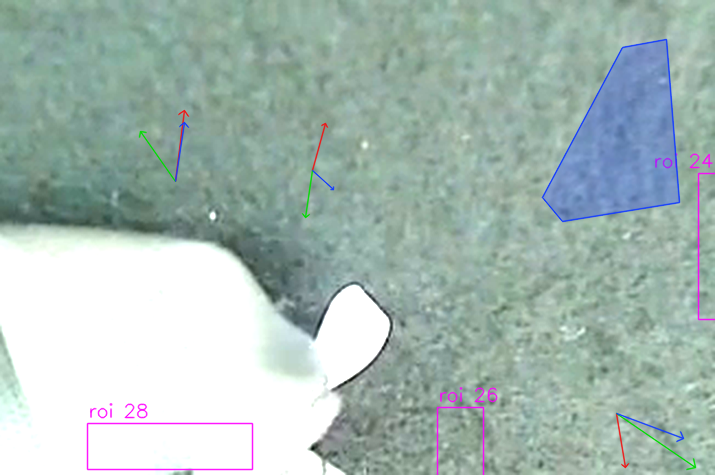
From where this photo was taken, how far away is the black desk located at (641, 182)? 0.148 m
